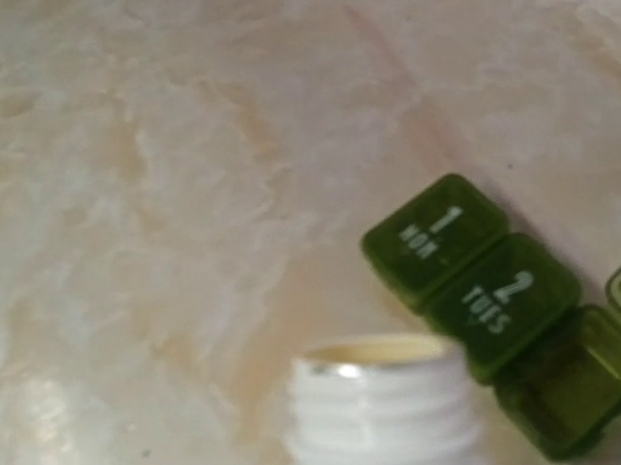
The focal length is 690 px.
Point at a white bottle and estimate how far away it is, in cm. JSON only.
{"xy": [383, 413], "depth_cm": 7.6}
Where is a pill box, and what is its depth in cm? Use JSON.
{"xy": [497, 305], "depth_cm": 18.7}
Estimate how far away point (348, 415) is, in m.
0.077
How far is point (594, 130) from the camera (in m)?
0.252
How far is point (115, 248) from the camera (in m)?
0.239
